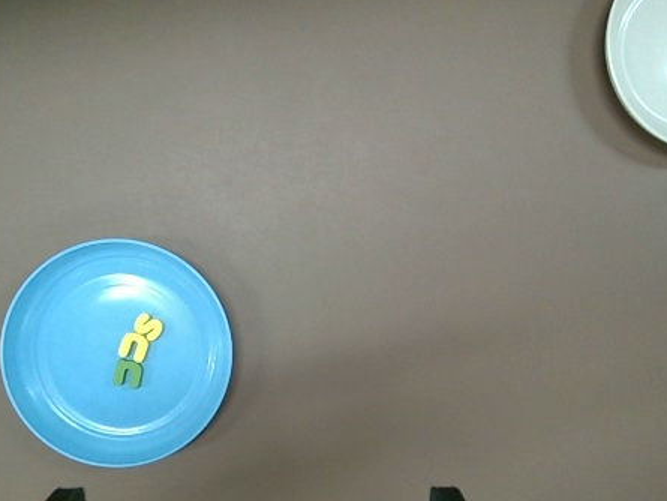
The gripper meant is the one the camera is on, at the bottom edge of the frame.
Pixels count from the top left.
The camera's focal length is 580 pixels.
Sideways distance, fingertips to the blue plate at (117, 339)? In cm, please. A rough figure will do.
Just about 15 cm to the left.
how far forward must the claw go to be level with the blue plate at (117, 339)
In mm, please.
About 350 mm along the axis.
